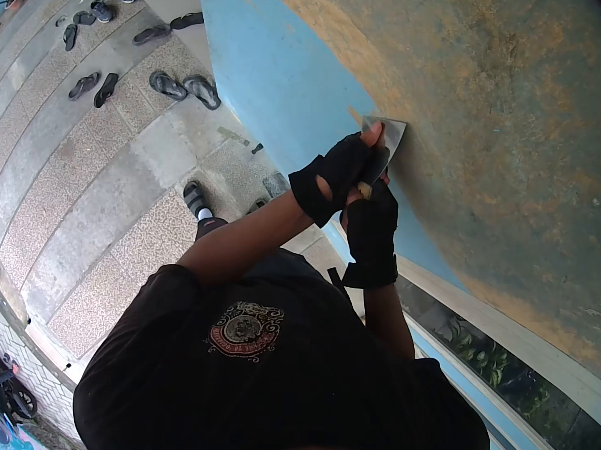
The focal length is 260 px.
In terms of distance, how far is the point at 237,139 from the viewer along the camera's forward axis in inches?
53.39

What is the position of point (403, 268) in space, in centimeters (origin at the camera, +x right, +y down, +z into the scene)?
(28.8, 11.9, 66.5)

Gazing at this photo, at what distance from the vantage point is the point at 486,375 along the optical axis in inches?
82.38

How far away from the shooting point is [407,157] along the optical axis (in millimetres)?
333

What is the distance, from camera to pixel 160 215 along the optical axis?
1339mm

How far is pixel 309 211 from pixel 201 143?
120.2 cm

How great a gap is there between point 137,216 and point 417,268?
56.92 inches

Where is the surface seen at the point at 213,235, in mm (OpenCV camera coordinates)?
(-132, 16, 375)

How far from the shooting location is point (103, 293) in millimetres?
1302

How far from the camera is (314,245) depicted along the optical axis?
1.62 metres

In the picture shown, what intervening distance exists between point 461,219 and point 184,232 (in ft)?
4.67

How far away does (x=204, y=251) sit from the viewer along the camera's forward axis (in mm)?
373

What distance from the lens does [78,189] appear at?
3.700 ft

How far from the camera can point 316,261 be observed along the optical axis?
1.74 metres

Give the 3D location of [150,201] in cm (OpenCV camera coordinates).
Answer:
(-86.0, -13.9, 129.2)
